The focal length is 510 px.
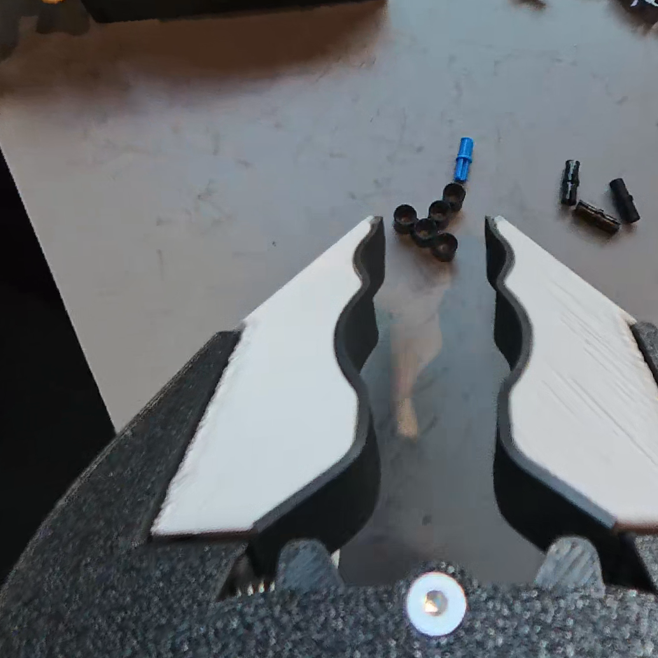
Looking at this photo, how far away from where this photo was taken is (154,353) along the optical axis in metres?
0.17

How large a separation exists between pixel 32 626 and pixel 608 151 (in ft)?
0.62

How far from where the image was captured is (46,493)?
0.856ft

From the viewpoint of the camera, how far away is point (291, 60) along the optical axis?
7.23 inches

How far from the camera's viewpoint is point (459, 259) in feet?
0.53

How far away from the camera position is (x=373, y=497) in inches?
3.12

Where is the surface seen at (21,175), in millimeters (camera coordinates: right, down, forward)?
(-94, -51, 185)

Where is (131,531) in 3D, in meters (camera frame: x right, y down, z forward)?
(-0.022, 0.024, 0.072)

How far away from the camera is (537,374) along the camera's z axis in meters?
0.08

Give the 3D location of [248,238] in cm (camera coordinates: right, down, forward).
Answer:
(-2.3, -3.0, 17.2)

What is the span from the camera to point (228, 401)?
86 millimetres

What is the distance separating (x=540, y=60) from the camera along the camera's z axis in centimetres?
17.3

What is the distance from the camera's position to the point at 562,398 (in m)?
0.08
